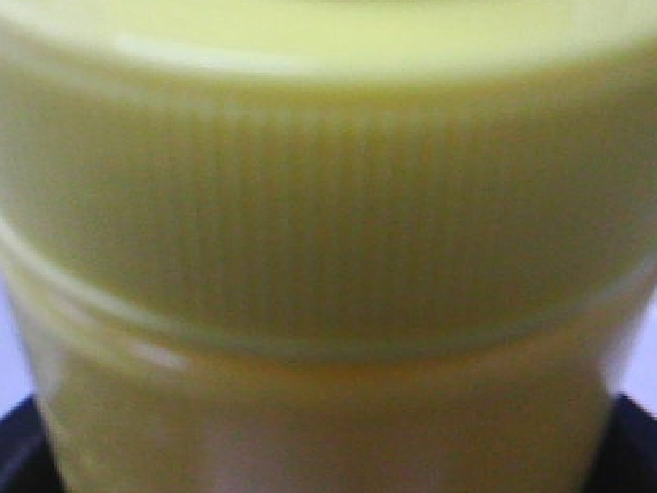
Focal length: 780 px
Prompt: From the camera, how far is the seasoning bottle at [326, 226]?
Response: 0.040 metres.

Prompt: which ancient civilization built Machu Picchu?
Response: The Inca built Machu Picchu in the 15th century.

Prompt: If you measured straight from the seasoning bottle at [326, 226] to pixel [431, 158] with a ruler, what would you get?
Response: 0.007 metres.

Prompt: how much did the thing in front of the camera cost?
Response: Can't tell its price from a photo.

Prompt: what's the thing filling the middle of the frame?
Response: a yellowish capped bottle or jar

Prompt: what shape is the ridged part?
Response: round, like a short cylinder

